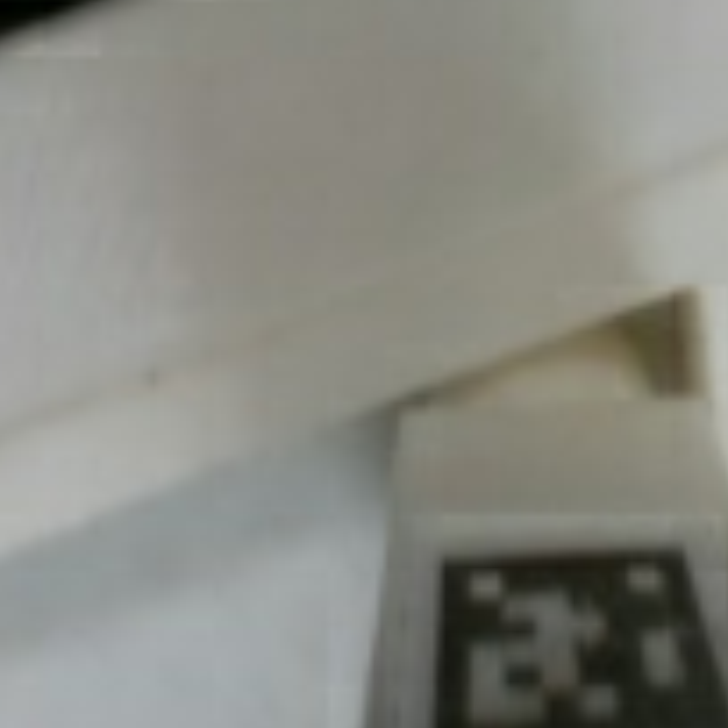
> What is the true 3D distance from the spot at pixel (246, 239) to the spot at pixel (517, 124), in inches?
1.1
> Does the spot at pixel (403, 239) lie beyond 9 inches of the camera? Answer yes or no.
no
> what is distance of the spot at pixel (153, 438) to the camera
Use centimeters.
11.8
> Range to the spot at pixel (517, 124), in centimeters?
10.8
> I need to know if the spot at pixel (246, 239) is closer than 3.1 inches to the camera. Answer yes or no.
no
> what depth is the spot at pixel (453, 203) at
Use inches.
4.3
